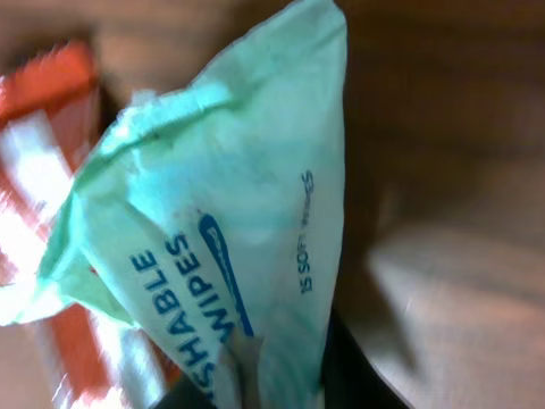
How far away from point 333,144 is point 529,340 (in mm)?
78

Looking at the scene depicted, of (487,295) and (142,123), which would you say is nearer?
(142,123)

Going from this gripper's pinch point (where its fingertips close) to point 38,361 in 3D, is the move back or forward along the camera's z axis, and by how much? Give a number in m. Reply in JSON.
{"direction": "forward", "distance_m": 0.066}

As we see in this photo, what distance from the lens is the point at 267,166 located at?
7.2 centimetres

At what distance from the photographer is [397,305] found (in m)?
0.104

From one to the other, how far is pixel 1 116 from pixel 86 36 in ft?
0.094

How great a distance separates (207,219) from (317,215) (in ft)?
0.073

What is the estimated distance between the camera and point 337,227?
0.077 meters

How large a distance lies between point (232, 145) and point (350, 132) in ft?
0.102

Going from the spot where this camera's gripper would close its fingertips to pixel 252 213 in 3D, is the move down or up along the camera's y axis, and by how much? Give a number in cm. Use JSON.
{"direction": "up", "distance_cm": 3.3}

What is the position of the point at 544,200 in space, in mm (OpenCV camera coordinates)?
(61, -1, 83)

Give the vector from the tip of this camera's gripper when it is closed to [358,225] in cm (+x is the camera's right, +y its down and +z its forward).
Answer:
(2.4, -2.9, 0.2)

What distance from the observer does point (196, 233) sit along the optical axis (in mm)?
67

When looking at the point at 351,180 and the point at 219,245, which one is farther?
the point at 351,180

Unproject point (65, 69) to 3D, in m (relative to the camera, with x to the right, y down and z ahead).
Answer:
(-0.051, -0.033, 0.090)

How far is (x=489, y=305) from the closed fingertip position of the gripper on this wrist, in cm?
6.0

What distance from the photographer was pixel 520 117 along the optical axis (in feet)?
0.255

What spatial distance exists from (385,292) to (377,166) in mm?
37

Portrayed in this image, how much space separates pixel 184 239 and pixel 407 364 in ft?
0.275

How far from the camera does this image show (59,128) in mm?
88

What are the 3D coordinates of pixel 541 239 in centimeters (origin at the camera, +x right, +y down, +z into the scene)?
(6.3, 0.8, 8.7)

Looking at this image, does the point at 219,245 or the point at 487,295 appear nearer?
the point at 219,245

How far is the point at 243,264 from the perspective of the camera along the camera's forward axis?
68 mm

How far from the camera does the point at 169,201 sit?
6.8cm

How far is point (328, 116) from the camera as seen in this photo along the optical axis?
0.249 feet
